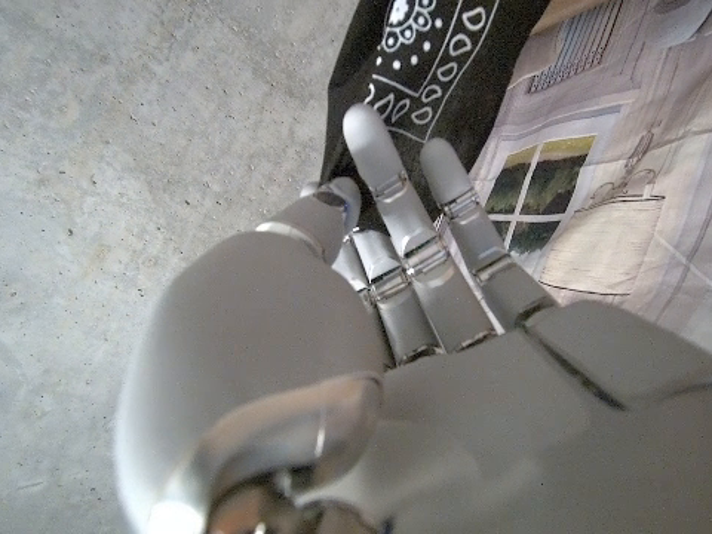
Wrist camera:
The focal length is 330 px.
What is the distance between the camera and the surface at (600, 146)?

Estimated at 44.2 cm.

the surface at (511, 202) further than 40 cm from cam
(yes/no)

yes

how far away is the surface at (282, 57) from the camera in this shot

Looks like 70.5 cm.

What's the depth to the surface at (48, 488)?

It's roughly 69.2 cm from the lens.

